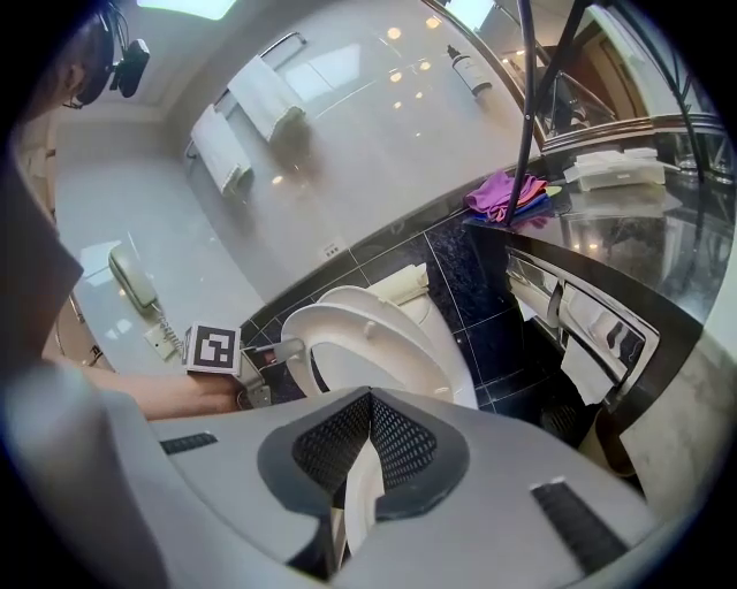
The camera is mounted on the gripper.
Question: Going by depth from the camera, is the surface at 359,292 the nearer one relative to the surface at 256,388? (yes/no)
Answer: no

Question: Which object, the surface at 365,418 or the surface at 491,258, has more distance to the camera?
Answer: the surface at 491,258

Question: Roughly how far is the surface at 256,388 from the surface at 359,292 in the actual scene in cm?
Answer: 27.2 centimeters

